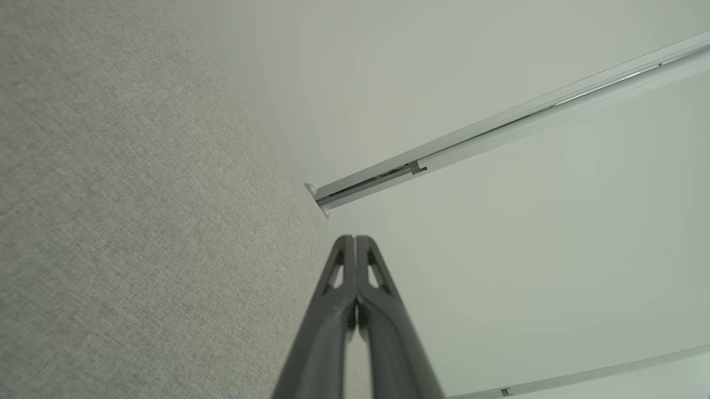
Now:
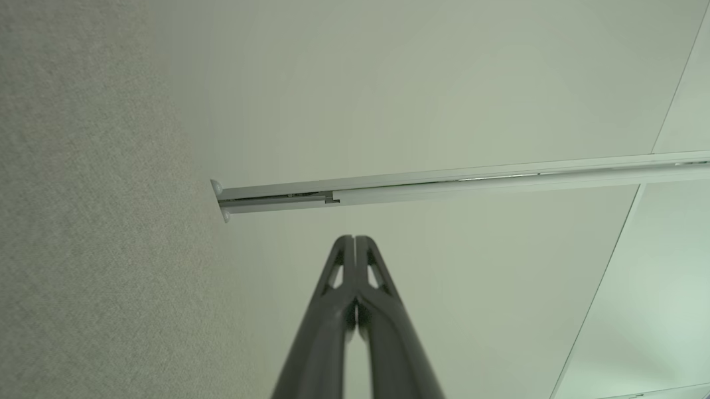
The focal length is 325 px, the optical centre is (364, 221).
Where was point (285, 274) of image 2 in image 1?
[395, 252]
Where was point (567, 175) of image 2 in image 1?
[696, 56]
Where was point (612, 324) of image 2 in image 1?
out of view
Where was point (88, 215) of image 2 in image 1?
[212, 225]
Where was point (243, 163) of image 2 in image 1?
[329, 159]
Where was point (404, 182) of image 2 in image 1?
[491, 127]
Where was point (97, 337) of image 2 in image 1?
[244, 321]
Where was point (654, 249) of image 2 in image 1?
out of view
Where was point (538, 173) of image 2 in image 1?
[656, 65]
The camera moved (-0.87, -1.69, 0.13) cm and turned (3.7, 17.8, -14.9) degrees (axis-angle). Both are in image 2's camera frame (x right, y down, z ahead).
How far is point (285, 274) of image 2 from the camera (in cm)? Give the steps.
Match in image 1: (395, 252)
Lens distortion: small
With the camera's turn undone = (395, 252) rotated by (-3.7, -17.8, 14.9) degrees = (282, 268)
Shift in y = 268 - 274 = -6 px, too small to triangulate
Depth by eye ≈ 87.0 cm
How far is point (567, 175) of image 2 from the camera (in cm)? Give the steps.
Match in image 1: (696, 56)
Lens distortion: too large to triangulate
Depth by eye ≈ 79.1 cm
